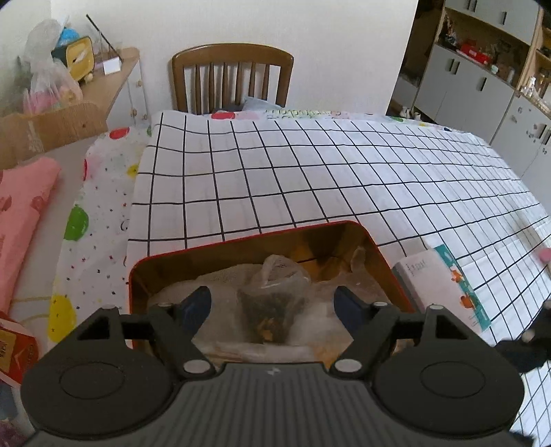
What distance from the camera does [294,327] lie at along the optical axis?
0.520 feet

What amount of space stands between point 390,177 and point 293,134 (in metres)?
0.17

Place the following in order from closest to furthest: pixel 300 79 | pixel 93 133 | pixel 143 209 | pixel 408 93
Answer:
pixel 143 209 → pixel 93 133 → pixel 300 79 → pixel 408 93

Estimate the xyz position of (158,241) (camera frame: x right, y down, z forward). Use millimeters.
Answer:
(-114, 12, 239)

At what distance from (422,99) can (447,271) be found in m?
2.71

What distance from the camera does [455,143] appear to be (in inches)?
19.40

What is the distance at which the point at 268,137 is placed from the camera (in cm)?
37.6

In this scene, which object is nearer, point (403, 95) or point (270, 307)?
point (270, 307)

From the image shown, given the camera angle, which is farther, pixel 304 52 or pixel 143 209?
pixel 304 52

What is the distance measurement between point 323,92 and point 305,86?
0.11m

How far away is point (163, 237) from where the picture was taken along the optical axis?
243mm

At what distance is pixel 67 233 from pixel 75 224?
0.051ft

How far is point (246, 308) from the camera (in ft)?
0.54

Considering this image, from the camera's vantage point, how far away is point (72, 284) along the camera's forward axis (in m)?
0.20

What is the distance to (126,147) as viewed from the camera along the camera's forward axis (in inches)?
13.34

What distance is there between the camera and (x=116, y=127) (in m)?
0.46

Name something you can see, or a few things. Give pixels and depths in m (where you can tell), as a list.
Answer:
- pink folded cloth [24,206]
- red tin box [207,248]: 0.176 m
- cardboard box [45,127]
- wooden chair [237,54]: 0.775 m
- cluttered shelf [103,72]: 0.545 m

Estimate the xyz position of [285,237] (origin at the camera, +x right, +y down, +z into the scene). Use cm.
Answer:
(0.9, 0.6, 19.7)
